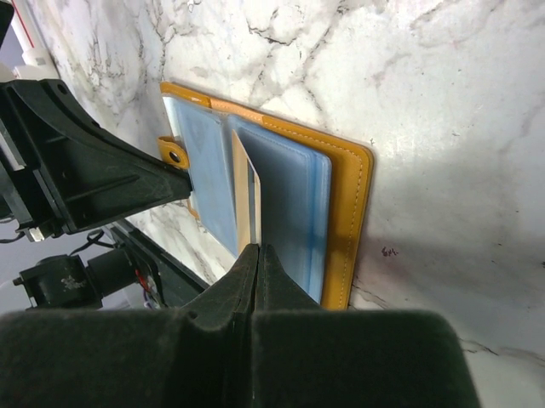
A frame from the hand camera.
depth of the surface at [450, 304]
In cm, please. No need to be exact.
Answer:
12
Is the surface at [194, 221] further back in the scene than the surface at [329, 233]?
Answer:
Yes.
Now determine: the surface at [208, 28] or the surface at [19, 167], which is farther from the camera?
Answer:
surface at [19, 167]
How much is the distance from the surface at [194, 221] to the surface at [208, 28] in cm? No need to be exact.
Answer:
16
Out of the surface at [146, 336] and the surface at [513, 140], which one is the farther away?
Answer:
surface at [513, 140]
